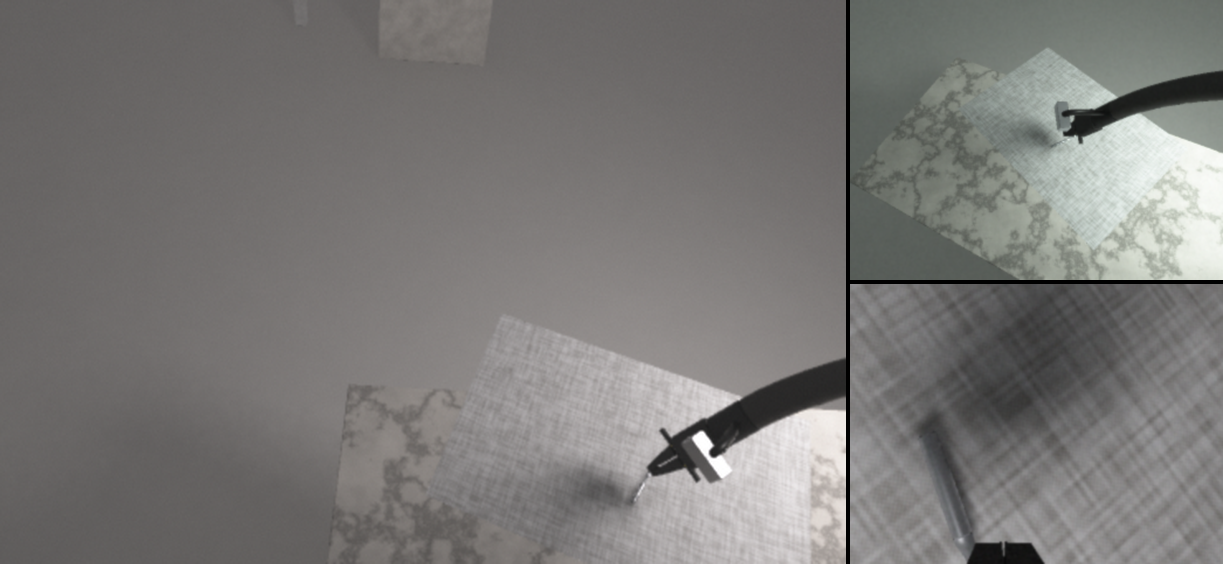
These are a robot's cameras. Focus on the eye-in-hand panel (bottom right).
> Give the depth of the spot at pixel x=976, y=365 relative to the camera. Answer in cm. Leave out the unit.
19
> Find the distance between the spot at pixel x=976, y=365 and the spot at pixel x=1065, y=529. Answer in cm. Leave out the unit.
7
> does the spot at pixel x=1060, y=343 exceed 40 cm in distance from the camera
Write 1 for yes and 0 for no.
0
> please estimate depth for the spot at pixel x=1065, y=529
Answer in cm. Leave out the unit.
20
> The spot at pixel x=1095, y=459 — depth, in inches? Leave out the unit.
8
